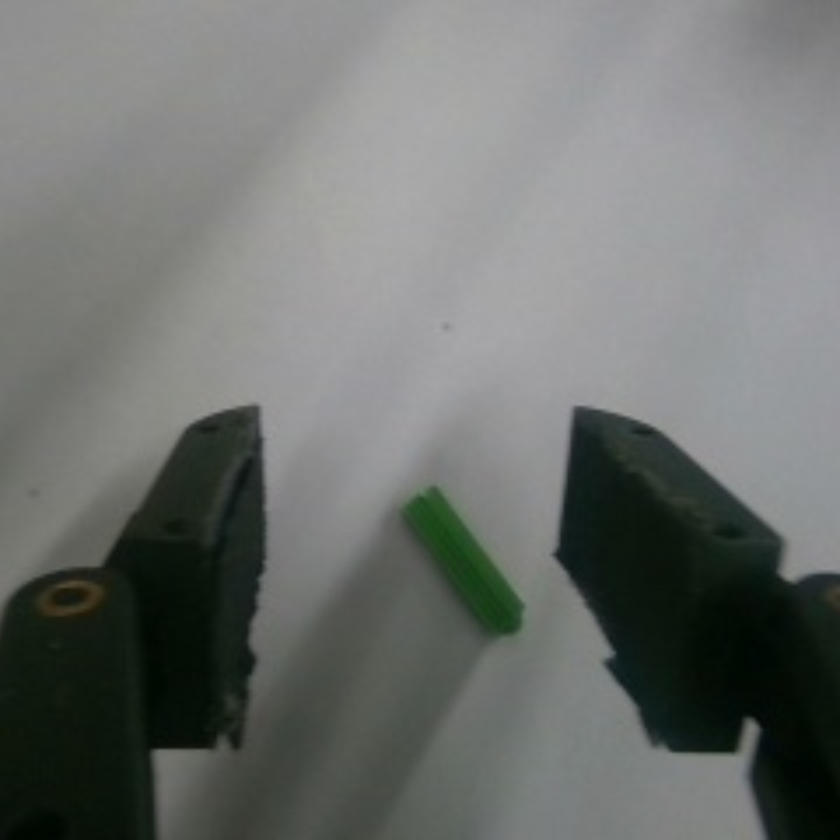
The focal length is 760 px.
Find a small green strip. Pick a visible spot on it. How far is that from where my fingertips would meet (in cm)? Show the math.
Where the fingertips would meet: pixel (419, 463), depth ≈ 11.2 cm
Small green strip: pixel (460, 554), depth ≈ 11.9 cm
Forward = object depth - fingertip depth = 11.9 - 11.2 = 0.7 cm
Right of the fingertips ≈ 0.7 cm
Down from the fingertips ≈ 1.5 cm
Total distance = √(forward² + right² + down²) = √(0.7² + 0.7² + 1.5²) = 1.8 cm
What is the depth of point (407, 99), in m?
0.153
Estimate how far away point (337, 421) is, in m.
0.126
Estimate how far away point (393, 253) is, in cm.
13.9
